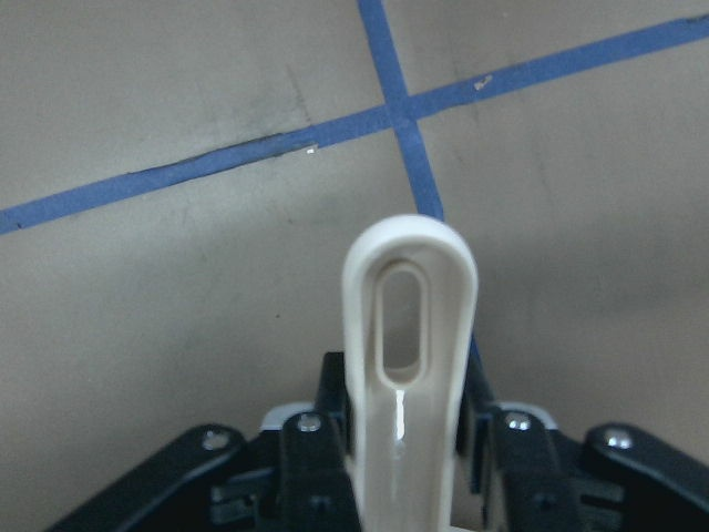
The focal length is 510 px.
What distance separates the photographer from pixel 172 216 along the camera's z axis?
0.706ft

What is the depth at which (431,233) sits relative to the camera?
0.404 feet

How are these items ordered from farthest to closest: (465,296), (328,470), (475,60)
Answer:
1. (475,60)
2. (465,296)
3. (328,470)

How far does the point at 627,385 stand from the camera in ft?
0.704

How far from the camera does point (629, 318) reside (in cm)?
21.3

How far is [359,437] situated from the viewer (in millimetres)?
134

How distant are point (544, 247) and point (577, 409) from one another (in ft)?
0.230

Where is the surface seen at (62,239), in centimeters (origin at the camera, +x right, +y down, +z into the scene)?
(-12.6, -1.1, 21.7)

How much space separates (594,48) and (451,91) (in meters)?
0.060

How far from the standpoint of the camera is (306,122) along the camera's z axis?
21.2 centimetres

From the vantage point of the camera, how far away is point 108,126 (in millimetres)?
214

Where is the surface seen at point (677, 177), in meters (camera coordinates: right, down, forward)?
(0.130, -0.035, 0.209)

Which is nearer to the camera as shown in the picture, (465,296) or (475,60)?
(465,296)

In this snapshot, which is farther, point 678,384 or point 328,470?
point 678,384

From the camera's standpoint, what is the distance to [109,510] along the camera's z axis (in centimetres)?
8.4

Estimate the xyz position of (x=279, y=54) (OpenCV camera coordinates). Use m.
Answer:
(-0.033, -0.087, 0.211)

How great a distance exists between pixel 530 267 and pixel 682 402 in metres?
0.087

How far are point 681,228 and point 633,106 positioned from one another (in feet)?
0.176

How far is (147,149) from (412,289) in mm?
125

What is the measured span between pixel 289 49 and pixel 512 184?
4.21 inches

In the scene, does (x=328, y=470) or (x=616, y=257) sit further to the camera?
(x=616, y=257)

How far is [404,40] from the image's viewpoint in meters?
0.208

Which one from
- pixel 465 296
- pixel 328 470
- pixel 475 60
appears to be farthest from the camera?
pixel 475 60
